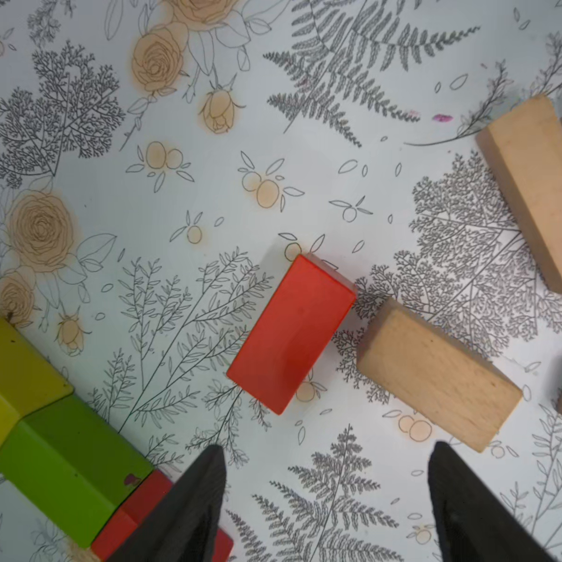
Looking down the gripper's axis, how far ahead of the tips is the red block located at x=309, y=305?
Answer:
4.8 cm
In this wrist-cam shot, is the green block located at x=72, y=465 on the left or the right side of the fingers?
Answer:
left
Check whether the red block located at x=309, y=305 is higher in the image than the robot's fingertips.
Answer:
yes
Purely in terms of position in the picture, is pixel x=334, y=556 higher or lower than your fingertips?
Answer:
lower
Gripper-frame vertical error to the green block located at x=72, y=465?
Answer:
5.2 cm down
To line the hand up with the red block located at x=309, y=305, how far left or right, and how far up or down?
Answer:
0.5 cm left, 2.1 cm up
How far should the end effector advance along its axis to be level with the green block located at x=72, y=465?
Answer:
3.3 cm
